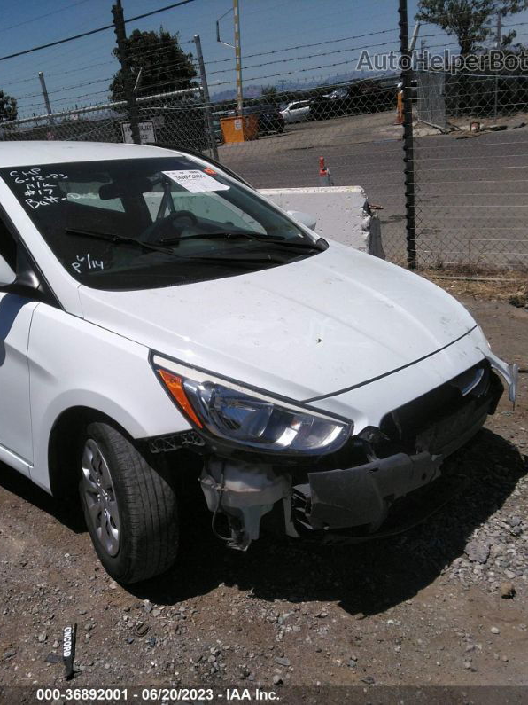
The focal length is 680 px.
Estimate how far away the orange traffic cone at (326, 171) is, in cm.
895.3
